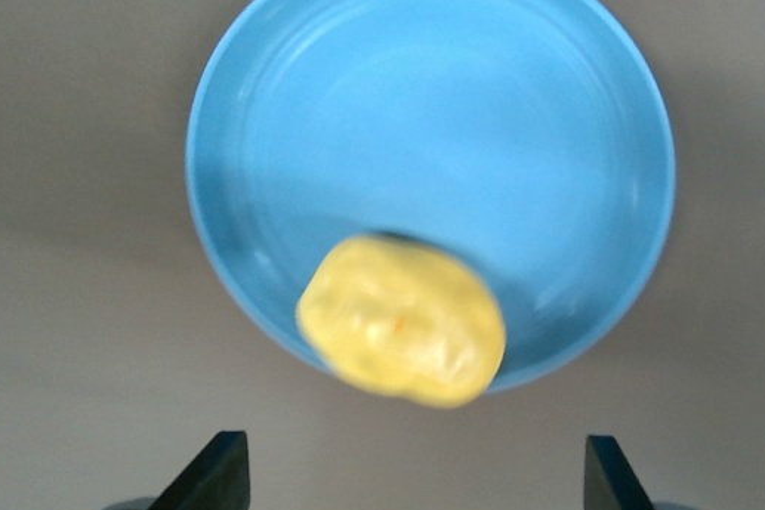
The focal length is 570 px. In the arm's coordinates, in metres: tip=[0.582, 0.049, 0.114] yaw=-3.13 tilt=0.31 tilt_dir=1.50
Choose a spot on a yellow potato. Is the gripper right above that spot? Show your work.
Yellow potato: pixel (401, 318)
Where the gripper would land: (436, 299)
Gap right in the image ≈ -0.014 m
Gap up in the image ≈ -0.006 m
Image right, in the arm's axes = (cos(yaw), sin(yaw)) = (cos(-3.13), sin(-3.13)) = (-1.000, -0.012)
Image up, in the arm's axes = (-sin(yaw), cos(yaw)) = (0.012, -1.000)
Move = gap right × image right + gap up × image up = -0.014 × (-1.000, -0.012) + (-0.006) × (0.012, -1.000) = (0.014, 0.006) m
Target = tip + move = (0.582, 0.049) + (0.014, 0.006) = (0.596, 0.055) m
Length of the move = √(0.014² + 0.006²) = 0.015 m
Lined up (within 0.02 m)? 0.015 < 0.02, so yes
